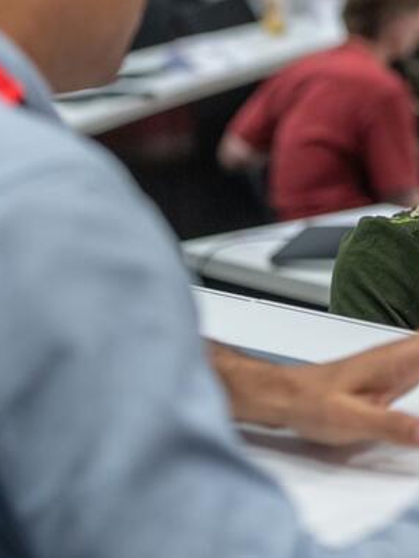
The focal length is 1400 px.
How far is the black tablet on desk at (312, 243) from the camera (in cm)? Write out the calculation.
Edges: (270, 261), (354, 225)
Physical size ≈ 17.2 cm
Apparent size = √((354 − 270)² + (261 − 225)²) = 91 px
Distance = focal length × physical size / apparent size = 1400 × 17.2 / 91 = 264.6 cm
